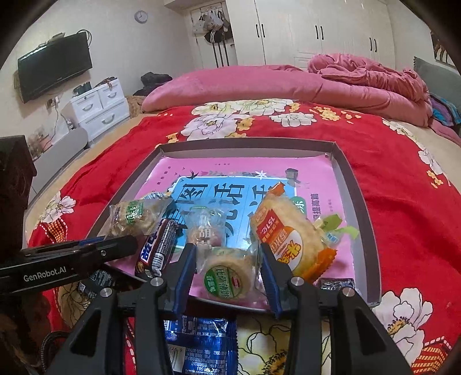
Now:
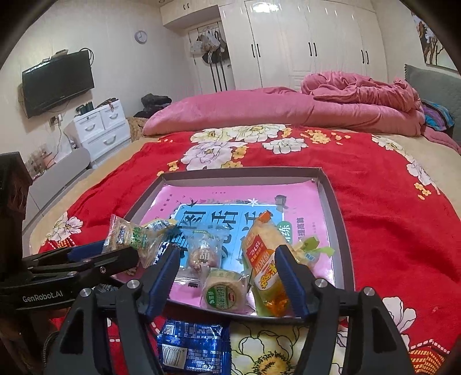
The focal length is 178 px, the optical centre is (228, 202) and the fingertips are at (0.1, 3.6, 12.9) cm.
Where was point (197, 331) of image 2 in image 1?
[197, 326]
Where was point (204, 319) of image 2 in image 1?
[204, 312]
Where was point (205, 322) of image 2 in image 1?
[206, 316]
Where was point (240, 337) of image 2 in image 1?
[249, 333]
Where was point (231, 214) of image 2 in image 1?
[237, 187]
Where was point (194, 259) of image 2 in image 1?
[193, 237]
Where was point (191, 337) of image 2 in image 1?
[190, 334]
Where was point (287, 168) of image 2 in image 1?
[298, 140]
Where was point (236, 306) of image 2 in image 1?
[244, 294]
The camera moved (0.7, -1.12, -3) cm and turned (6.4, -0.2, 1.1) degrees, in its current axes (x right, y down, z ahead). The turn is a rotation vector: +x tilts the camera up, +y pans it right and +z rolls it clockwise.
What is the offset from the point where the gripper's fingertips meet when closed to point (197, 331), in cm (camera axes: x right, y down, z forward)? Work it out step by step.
Match in image 1: (197, 326)
Lens distortion: too large to triangulate
Depth ≈ 12.4 cm
Right of the camera ≈ -2.7 cm
Down from the camera ≈ 11.3 cm
Offset = (right, down, depth) − fingertips = (-2.7, 11.3, 12.4) − (0.1, 3.6, 12.9) = (-2.8, 7.7, -0.5) cm
Between the fingers? no
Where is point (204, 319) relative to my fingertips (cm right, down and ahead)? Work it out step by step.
Match in image 1: (204, 312)
Lens distortion: too large to triangulate
Depth ≈ 13.9 cm
Right of the camera ≈ -2.3 cm
Down from the camera ≈ 11.0 cm
Offset = (right, down, depth) − fingertips = (-2.3, 11.0, 13.9) − (0.1, 3.6, 12.9) = (-2.4, 7.4, 1.0) cm
Between the fingers? no
